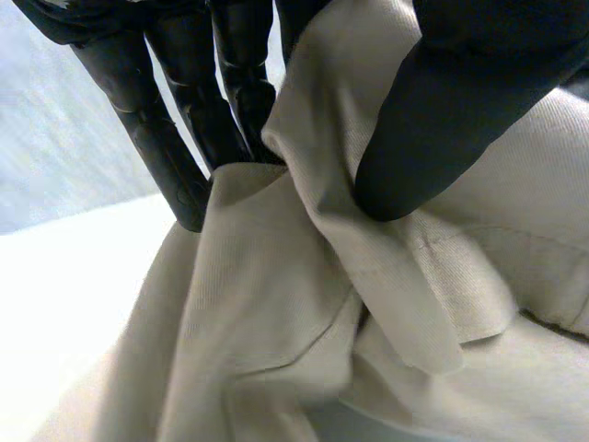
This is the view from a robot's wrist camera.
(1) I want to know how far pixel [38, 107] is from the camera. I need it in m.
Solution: 0.565
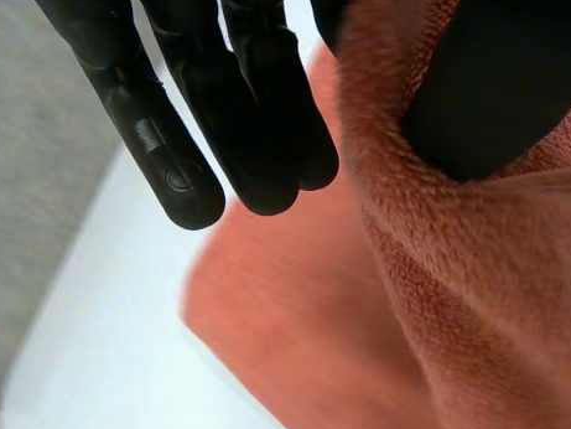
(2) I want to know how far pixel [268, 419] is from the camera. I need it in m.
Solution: 0.242
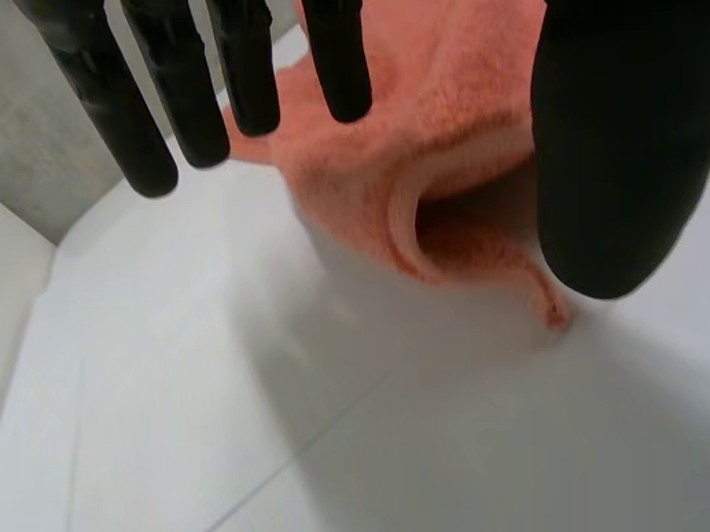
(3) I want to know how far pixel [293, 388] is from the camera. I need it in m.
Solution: 0.187
